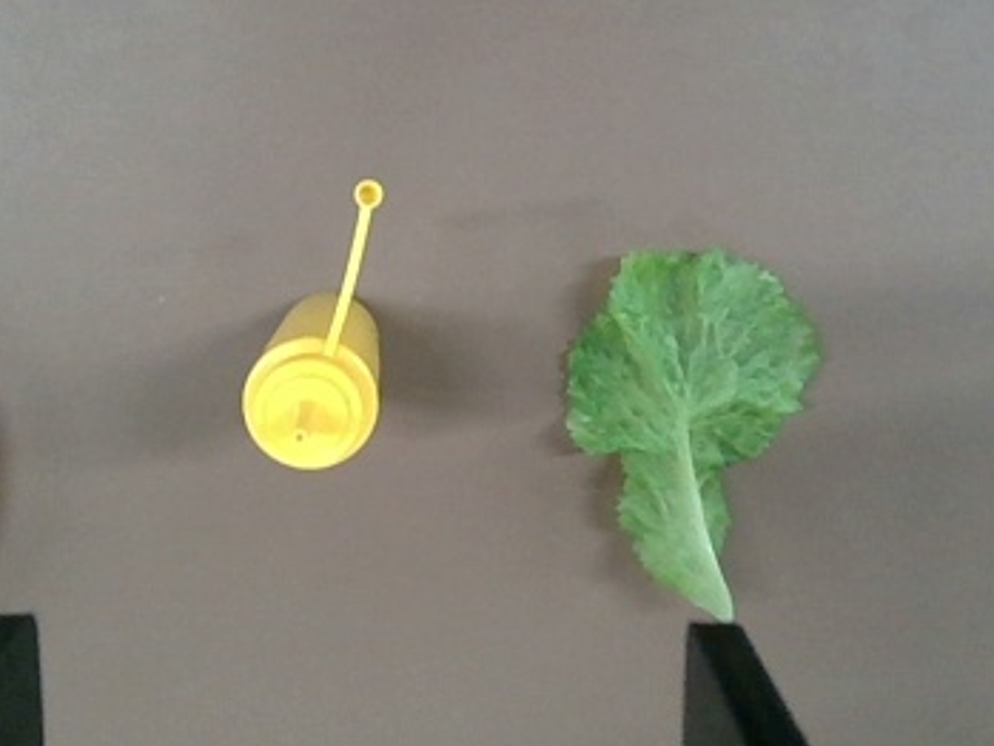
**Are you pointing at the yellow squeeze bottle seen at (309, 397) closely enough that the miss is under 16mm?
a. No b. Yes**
a. No

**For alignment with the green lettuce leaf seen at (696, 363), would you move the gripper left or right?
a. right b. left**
a. right

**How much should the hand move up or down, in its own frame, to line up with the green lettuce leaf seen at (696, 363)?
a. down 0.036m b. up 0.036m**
a. down 0.036m

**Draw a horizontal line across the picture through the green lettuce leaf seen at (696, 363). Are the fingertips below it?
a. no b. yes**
b. yes

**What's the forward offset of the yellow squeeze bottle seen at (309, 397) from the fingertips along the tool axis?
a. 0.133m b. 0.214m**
b. 0.214m

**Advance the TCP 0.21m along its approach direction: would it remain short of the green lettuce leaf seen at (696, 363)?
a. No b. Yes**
b. Yes

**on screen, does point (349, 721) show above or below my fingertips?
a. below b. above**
a. below

